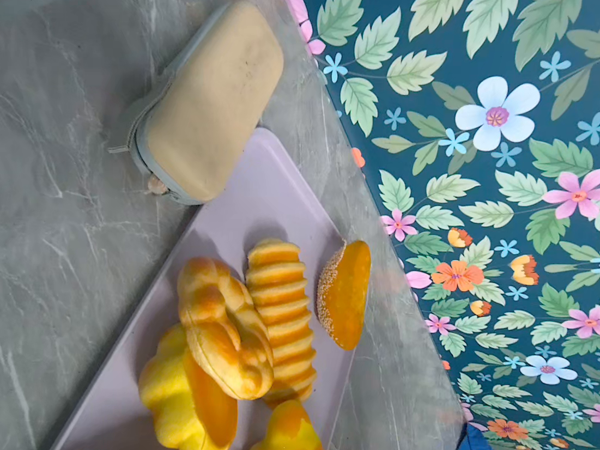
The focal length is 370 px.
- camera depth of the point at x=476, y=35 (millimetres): 432
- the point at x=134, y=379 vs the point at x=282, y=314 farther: point at x=282, y=314
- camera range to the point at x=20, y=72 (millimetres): 223
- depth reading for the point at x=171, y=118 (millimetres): 250
